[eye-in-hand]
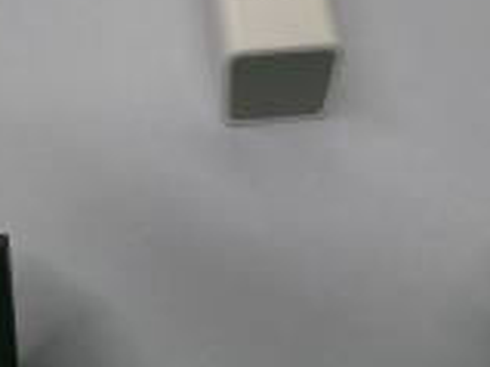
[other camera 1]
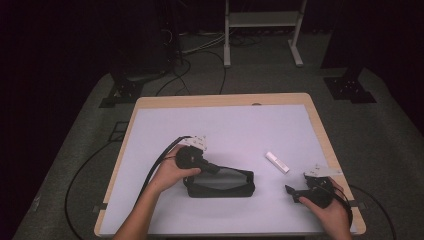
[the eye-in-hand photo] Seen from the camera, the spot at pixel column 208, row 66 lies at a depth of 130 mm.
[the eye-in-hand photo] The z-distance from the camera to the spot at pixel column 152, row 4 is 139 mm.
